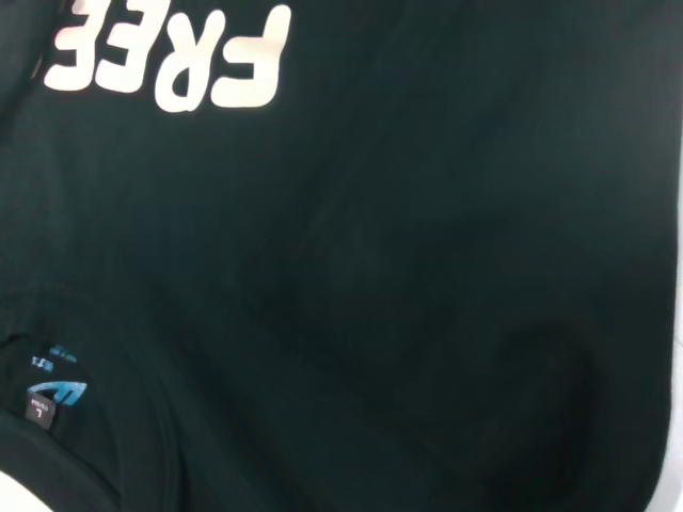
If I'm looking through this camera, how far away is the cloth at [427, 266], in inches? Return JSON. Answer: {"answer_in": 9.1}
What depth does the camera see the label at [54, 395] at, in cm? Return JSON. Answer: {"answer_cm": 29.5}
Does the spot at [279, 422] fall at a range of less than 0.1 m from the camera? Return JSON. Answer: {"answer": false}
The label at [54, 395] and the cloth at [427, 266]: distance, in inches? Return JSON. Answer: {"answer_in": 7.2}
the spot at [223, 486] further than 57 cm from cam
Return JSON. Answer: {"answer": false}
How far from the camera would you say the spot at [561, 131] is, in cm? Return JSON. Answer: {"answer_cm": 21.8}
